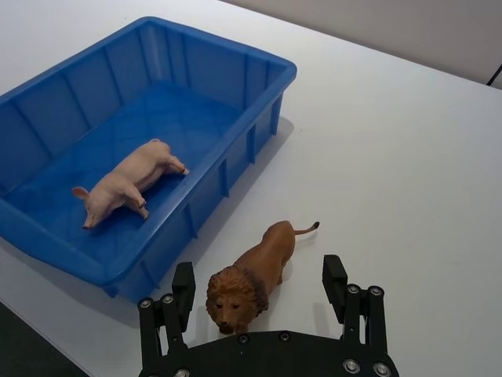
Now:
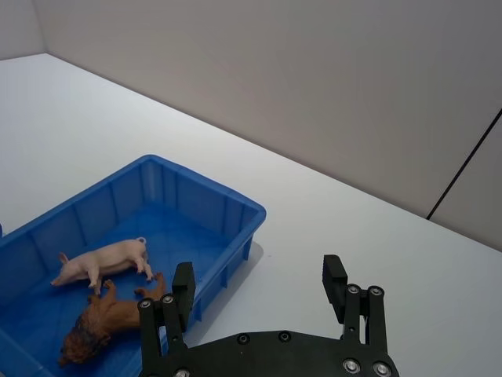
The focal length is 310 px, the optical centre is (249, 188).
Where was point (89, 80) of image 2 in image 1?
out of view
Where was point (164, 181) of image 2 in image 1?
[169, 51]
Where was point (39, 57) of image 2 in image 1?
out of view
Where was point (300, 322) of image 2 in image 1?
[342, 194]
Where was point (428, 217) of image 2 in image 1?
[489, 83]
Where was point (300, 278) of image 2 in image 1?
[339, 151]
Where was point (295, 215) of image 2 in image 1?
[327, 87]
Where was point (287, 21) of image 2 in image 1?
out of view
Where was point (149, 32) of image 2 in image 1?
out of view
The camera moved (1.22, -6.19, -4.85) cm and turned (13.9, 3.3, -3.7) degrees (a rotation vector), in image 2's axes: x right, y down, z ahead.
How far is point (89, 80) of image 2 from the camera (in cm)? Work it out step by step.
Same point in image 1: out of view, so can't triangulate
Estimated depth ≈ 71.5 cm
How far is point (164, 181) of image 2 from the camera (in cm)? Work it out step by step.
Same point in image 1: (169, 51)
Lens distortion: small
Corrected for the turn = (169, 51) rotated by (-13.9, -3.3, 3.7) degrees = (162, 127)
Shift in y = 127 − 181 = -54 px
Pixels from centre = 127 − 188 = -61 px
Depth = (focal length × move down − pixels from centre × move ahead) ÷ shift = (310 × (-6.19) − (-61) × (-4.85)) ÷ (-54) = (-1918.9 − 295.85) ÷ (-54) = -2214.75 ÷ (-54) = 41.0 cm
